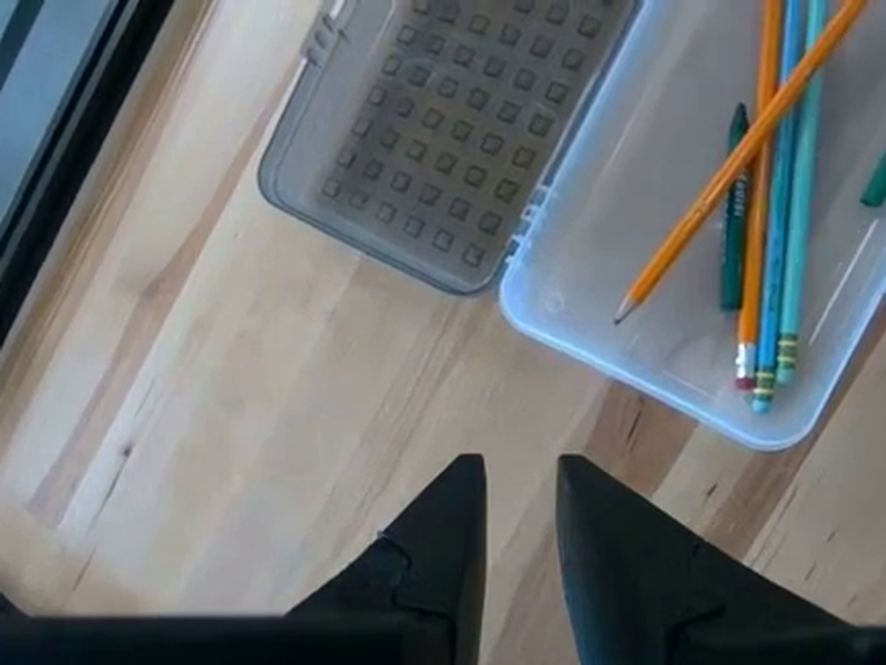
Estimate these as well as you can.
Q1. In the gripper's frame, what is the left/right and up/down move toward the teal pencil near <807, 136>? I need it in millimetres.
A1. 130 millimeters right; 55 millimeters up

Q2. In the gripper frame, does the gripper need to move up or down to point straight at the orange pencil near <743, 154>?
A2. up

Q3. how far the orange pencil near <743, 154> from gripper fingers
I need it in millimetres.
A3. approximately 227 millimeters

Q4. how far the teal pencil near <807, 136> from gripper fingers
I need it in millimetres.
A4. approximately 241 millimeters

